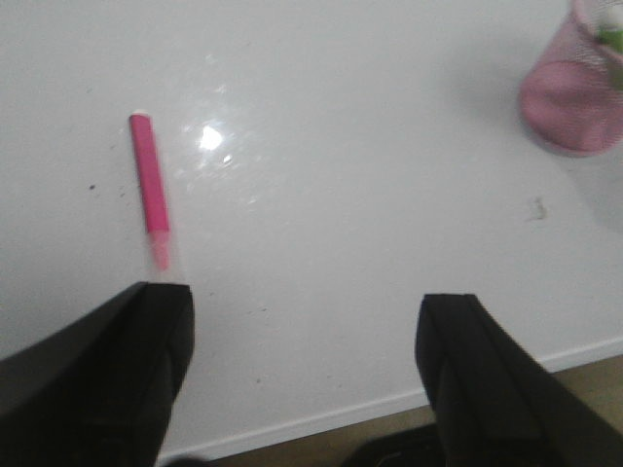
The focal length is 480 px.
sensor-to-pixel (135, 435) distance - 7.4 cm
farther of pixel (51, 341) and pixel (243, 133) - pixel (243, 133)
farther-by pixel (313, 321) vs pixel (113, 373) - 22.5 cm
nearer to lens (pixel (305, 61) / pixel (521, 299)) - pixel (521, 299)
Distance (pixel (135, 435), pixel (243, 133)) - 29.6 cm
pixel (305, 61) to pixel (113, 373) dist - 33.0 cm
